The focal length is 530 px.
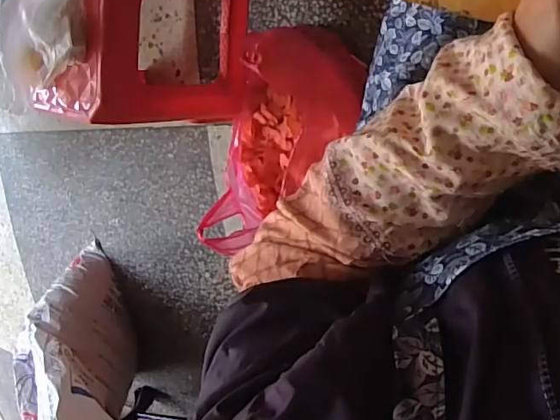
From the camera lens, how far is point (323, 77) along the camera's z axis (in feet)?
3.333

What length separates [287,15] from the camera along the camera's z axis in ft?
3.685

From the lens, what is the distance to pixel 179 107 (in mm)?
920

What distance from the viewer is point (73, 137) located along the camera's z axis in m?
1.576

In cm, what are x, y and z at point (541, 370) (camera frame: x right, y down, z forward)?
(8.9, 6.3, 17.1)

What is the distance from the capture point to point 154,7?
51.64 inches

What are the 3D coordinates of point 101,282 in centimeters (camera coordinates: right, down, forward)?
(-59.6, 25.0, 164.3)

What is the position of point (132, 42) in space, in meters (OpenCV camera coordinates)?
(-0.261, -0.253, 0.828)

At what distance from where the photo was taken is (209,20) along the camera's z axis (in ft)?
4.056

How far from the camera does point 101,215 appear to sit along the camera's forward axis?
1643 mm

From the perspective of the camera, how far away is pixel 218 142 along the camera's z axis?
131.6 centimetres

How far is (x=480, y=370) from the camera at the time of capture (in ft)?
0.593
